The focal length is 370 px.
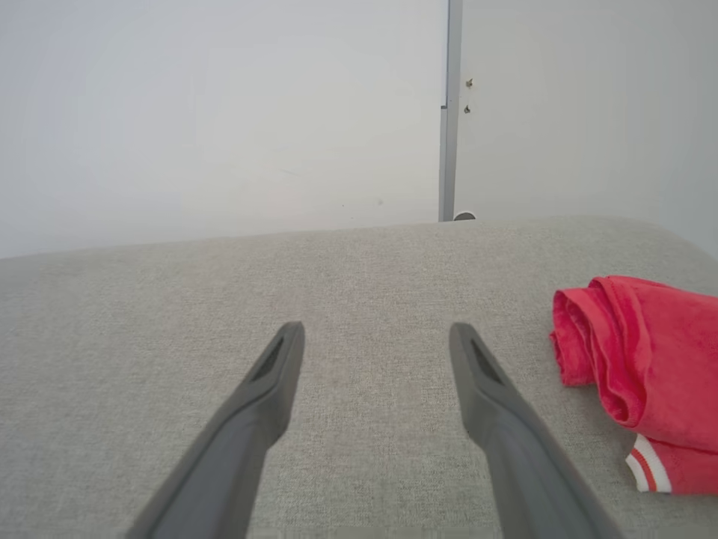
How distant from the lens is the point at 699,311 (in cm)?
20.9

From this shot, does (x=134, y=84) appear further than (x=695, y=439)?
Yes

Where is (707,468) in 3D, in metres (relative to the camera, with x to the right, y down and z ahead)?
(0.163, 0.092, 0.154)

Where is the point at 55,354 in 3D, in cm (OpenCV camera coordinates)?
(-24.0, 6.7, 29.1)

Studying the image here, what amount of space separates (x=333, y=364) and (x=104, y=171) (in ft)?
1.998

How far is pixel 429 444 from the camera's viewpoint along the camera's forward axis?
0.196m

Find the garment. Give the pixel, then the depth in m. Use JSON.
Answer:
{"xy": [702, 374], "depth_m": 0.179}

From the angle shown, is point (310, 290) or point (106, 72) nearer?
point (310, 290)

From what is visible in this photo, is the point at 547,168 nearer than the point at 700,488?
No

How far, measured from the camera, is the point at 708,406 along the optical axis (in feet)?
0.546

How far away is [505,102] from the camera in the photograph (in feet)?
1.994

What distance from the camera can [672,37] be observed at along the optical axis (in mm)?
552

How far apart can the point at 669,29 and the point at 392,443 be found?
0.735 m

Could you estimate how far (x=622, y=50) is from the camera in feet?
1.857

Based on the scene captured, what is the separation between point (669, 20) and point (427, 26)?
1.237ft

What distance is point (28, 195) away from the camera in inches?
26.15

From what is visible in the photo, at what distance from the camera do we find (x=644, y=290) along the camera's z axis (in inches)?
8.85
